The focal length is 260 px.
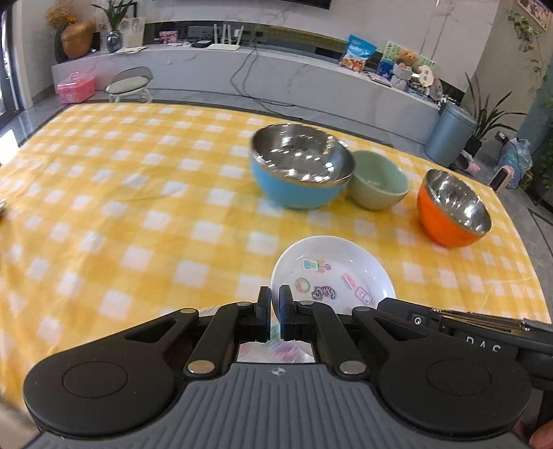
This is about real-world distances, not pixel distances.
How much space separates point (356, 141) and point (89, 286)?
503 mm

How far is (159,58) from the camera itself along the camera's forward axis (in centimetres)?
129.3

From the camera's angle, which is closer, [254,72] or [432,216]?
[432,216]

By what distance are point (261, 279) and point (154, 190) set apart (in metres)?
0.182

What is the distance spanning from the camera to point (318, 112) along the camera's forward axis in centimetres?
150.3

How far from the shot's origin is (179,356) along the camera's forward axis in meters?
0.072

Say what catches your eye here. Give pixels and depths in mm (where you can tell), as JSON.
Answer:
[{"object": "blue steel-lined bowl", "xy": [293, 190], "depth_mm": 262}, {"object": "grey bin", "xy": [449, 131], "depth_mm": 1259}, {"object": "orange steel-lined bowl", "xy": [445, 225], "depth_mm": 277}, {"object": "small white plate", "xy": [331, 266], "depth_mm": 193}, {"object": "stool", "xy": [129, 85], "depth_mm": 1058}, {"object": "pale green bowl", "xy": [378, 187]}]

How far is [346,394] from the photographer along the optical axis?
1.94 inches

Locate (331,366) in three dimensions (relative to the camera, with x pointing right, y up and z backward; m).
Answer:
(0.014, -0.036, -0.061)

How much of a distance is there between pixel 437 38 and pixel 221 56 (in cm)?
147.4

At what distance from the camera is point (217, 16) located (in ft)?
4.136

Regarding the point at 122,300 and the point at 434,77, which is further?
the point at 434,77

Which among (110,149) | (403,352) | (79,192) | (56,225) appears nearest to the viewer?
(403,352)

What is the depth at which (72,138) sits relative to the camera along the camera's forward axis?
358mm

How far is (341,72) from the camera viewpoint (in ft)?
4.304

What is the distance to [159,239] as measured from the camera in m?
0.258

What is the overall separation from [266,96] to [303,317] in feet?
5.384

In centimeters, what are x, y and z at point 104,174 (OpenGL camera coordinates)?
(-25.0, 8.2, -30.8)
